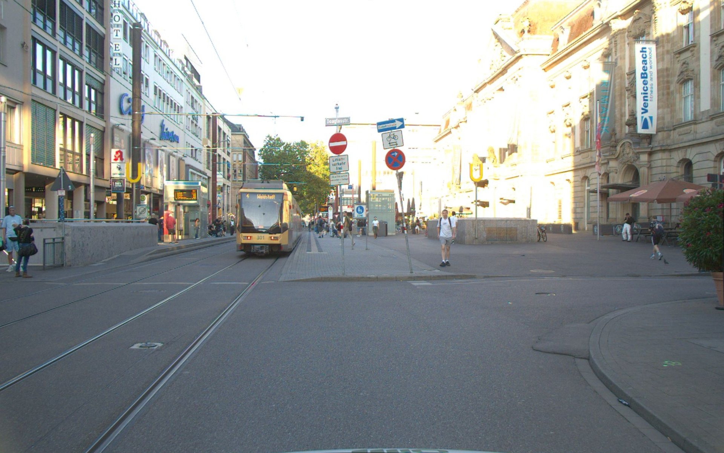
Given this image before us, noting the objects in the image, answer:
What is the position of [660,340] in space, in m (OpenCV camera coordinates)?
(3.71, 1.42, 7.71)

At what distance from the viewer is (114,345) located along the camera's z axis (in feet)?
25.5

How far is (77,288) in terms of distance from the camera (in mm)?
14375

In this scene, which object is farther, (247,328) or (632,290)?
(632,290)

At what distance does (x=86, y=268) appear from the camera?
20562 mm

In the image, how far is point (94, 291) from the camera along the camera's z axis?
1396cm

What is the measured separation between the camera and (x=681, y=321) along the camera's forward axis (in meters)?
9.10

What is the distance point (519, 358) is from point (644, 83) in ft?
133

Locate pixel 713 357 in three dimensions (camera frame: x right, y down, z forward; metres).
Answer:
(3.82, 1.42, 6.72)

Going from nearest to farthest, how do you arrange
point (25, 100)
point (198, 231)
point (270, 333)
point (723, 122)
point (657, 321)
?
point (270, 333)
point (657, 321)
point (25, 100)
point (723, 122)
point (198, 231)

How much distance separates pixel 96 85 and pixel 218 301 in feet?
123

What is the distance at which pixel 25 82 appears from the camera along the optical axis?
3278cm

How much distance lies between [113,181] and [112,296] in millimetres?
36575

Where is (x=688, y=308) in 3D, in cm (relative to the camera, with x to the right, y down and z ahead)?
(566, 143, 1074)

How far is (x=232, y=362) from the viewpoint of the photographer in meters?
6.73

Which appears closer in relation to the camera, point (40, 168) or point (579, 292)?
point (579, 292)

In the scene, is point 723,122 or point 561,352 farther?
point 723,122

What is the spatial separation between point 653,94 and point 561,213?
18.7 m

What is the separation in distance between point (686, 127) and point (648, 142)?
126 inches

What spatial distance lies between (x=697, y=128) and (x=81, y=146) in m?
40.6

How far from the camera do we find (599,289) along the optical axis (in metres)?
14.1

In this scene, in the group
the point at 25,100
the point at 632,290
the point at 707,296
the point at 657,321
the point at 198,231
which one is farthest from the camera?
the point at 198,231

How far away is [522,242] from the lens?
114 feet
